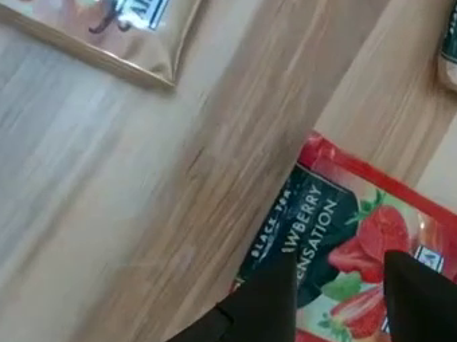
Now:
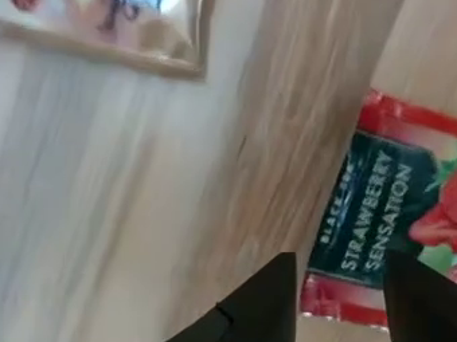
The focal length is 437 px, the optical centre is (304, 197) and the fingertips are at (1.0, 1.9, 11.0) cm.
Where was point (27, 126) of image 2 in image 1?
out of view
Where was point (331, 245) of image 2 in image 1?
[260, 260]
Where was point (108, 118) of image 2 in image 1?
[75, 110]
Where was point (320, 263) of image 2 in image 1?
[248, 275]
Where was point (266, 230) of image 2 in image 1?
[204, 237]
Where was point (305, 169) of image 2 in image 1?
[248, 189]
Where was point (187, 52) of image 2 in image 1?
[164, 70]
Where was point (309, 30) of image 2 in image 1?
[271, 75]
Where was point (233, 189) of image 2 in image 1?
[180, 196]
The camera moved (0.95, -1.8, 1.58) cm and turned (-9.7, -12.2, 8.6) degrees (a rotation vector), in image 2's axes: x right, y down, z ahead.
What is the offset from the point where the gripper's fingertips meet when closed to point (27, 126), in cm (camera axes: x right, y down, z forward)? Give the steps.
In image 1: out of view, so can't triangulate
Depth by eye ≈ 11.8 cm
Right of the camera = (x − centre x) × depth / focal length = (27 − 304) × 11.8 / 437 = -7.5 cm
Down from the camera = (y − centre y) × depth / focal length = (126 − 197) × 11.8 / 437 = -1.9 cm
From the fingertips = (right, down, depth) − fingertips = (-7.5, -1.9, 11.8) − (1.0, 1.9, 11.0) = (-8.5, -3.8, 0.8) cm
Would the fingertips close on that exact spot? no
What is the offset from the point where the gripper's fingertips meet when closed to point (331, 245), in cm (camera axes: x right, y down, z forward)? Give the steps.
In image 1: (260, 260)
Lens distortion: small
Without the rotation = (260, 260) rotated by (9.7, 12.2, -8.6) degrees = (358, 184)
Disparity in y = 184 − 245 = -61 px
Pixels from centre = 184 − 197 = -13 px
Depth = (focal length × move down − pixels from centre × move ahead) / disparity = (437 × (-1.8) − (-13) × 1.58) / (-61) = (-786.6 − (-20.54)) / (-61) = -766.06 / (-61) = 12.6 cm
Right of the camera = (x − centre x) × depth / focal length = (331 − 304) × 12.6 / 437 = 0.8 cm
Down from the camera = (y − centre y) × depth / focal length = (245 − 197) × 12.6 / 437 = 1.4 cm
From the fingertips = (right, down, depth) − fingertips = (0.8, 1.4, 12.6) − (1.0, 1.9, 11.0) = (-0.2, -0.5, 1.6) cm
Would the fingertips close on that exact spot? no
